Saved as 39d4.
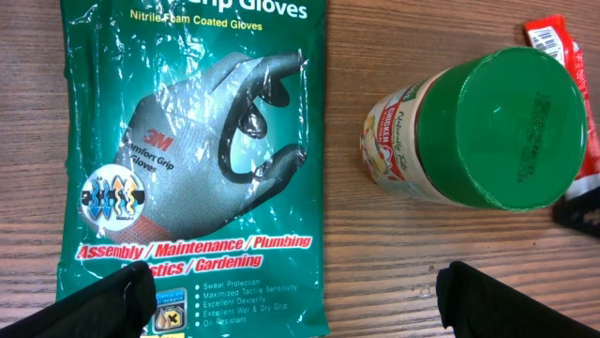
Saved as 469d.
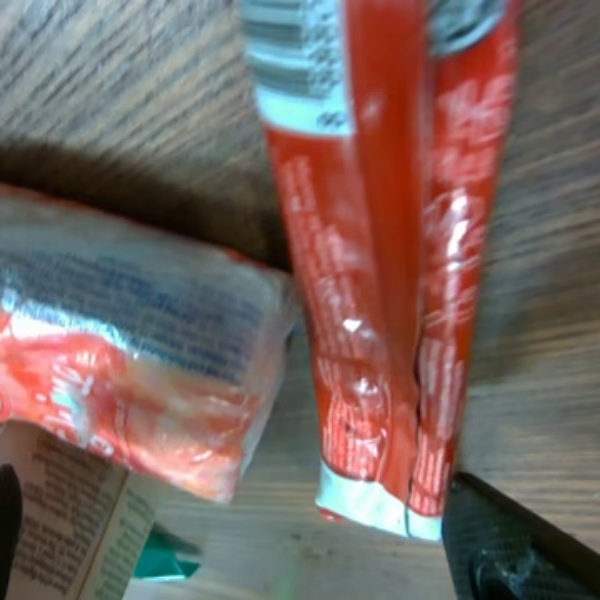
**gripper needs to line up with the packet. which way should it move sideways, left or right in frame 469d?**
Left

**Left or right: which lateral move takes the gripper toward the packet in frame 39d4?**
Right

